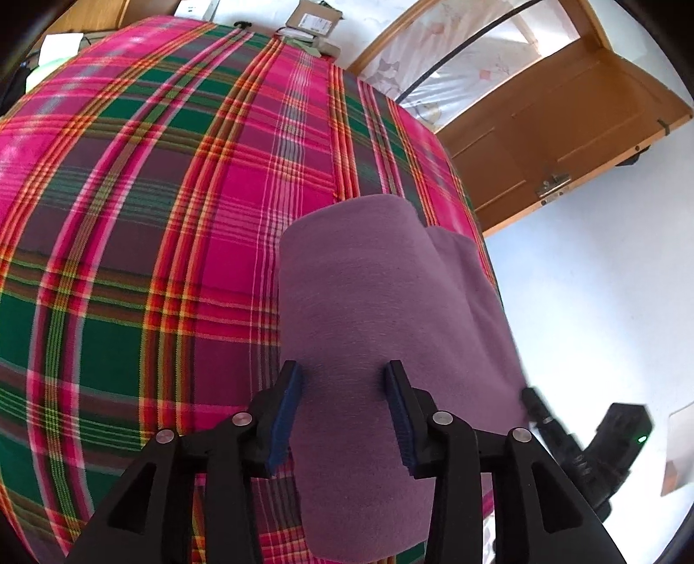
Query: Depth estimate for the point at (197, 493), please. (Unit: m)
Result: 0.087
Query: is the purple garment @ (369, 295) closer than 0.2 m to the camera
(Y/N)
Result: Y
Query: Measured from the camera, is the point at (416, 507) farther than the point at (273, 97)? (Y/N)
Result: N
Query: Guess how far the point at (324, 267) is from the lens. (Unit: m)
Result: 0.140
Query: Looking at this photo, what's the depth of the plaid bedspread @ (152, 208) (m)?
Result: 0.124
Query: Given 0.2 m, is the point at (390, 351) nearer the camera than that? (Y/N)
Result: Y
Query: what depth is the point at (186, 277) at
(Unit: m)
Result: 0.127
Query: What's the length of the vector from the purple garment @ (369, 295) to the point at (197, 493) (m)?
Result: 0.135
